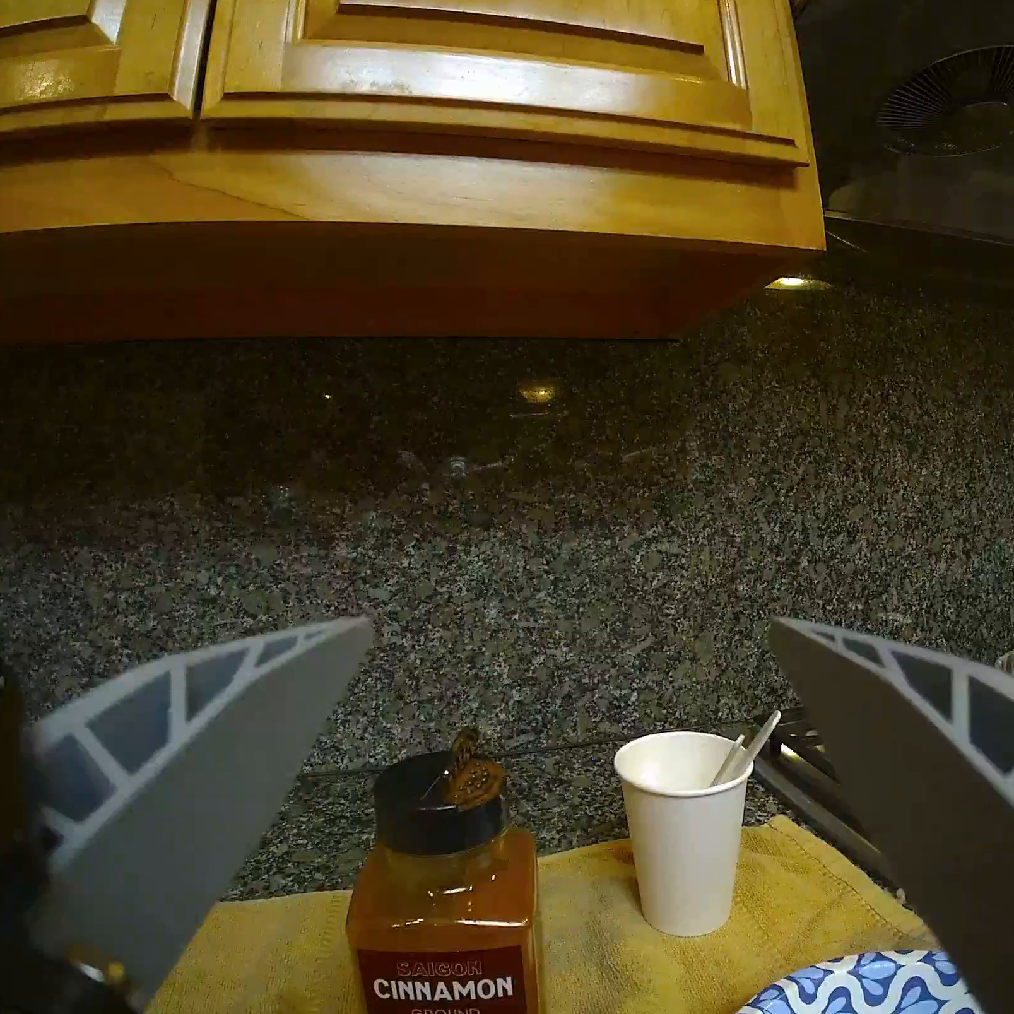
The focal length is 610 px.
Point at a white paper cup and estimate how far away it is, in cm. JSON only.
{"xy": [683, 822], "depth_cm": 34.2}
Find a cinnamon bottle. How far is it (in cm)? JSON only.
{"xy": [442, 926], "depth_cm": 21.2}
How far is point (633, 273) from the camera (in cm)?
49.1
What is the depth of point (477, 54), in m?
0.370
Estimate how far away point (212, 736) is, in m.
0.073
